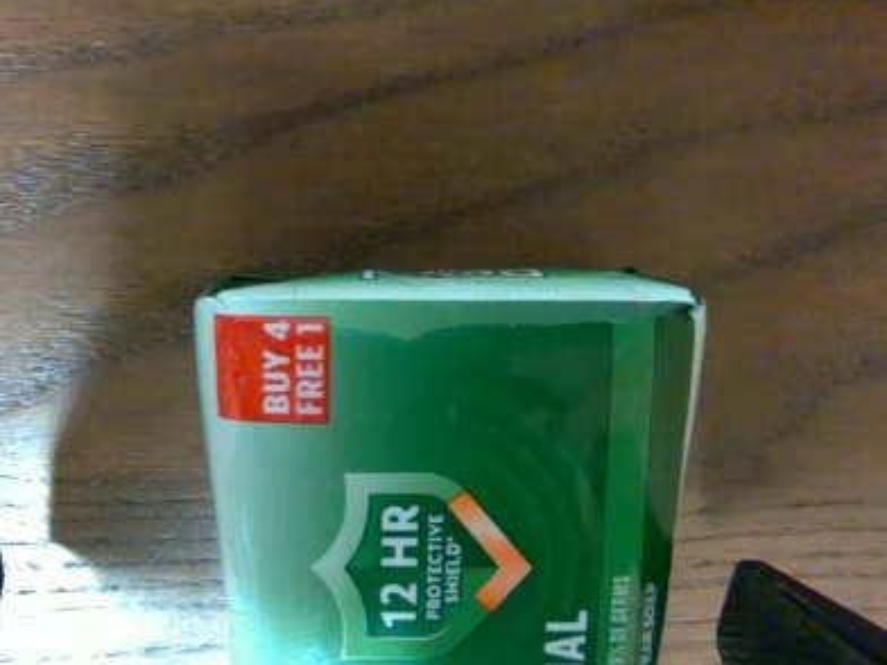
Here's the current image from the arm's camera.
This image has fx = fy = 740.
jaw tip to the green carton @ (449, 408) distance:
3.6 centimeters
